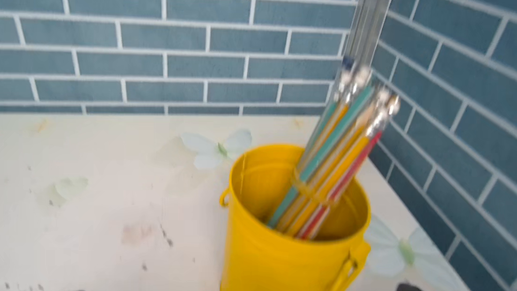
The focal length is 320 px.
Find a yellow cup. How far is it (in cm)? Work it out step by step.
Pixel: (286, 278)
Endpoints: (225, 249), (370, 249)
Apparent size = 370 − 225 = 145 px
True size ≈ 9.2 cm
Depth = focal length × true size / apparent size = 320 × 9.2 / 145 = 20.3 cm
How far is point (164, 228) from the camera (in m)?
0.310
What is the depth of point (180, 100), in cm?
51.5
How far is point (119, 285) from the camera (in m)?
0.259
